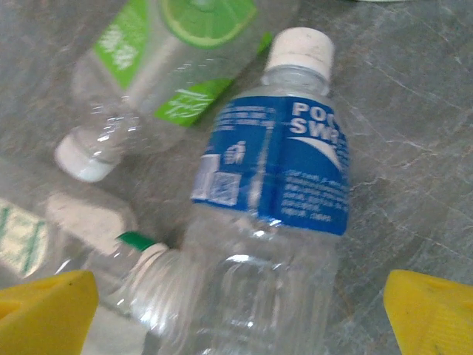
Q1. Is it wrong to say the blue-labelled bottle at (x=273, y=193) isn't to the right of the green-labelled bottle at (x=155, y=66)?
A1. Yes

Q2. If the arm is centered on the blue-labelled bottle at (x=273, y=193) and needs to be centered on the green-labelled bottle at (x=155, y=66), does it move right or left in the camera view?
A2. Left

